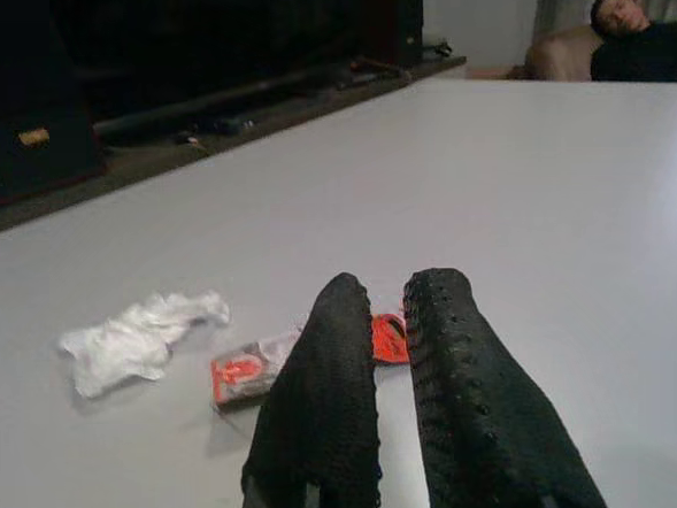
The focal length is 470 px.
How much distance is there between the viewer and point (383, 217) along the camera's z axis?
1.359 ft

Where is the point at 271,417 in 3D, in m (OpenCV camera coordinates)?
(-0.009, 0.023, 0.065)

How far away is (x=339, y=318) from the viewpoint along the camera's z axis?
0.257ft

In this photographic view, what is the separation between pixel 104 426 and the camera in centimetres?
23.5

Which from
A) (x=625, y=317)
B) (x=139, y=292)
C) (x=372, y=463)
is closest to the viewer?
(x=372, y=463)

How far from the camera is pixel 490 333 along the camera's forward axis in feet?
0.244

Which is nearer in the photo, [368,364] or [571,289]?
[368,364]

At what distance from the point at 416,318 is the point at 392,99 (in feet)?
2.726

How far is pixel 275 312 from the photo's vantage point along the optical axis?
31.0 centimetres

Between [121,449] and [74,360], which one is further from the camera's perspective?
[74,360]

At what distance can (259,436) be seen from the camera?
2.56 inches

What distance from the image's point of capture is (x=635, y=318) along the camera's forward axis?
26.4 centimetres

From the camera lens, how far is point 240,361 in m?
0.265

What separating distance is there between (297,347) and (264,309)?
0.795 ft

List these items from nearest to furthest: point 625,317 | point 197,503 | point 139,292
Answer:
point 197,503 < point 625,317 < point 139,292

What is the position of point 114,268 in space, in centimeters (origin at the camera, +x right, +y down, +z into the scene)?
(-18.7, 1.2, 39.1)

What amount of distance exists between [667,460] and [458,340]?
0.595ft

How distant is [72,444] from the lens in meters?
0.227

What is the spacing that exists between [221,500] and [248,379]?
0.216 ft

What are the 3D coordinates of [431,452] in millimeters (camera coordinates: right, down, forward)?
(13, 28, 66)

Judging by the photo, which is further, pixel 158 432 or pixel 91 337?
pixel 91 337

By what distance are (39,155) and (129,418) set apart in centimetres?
83.8

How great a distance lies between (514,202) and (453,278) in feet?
1.156
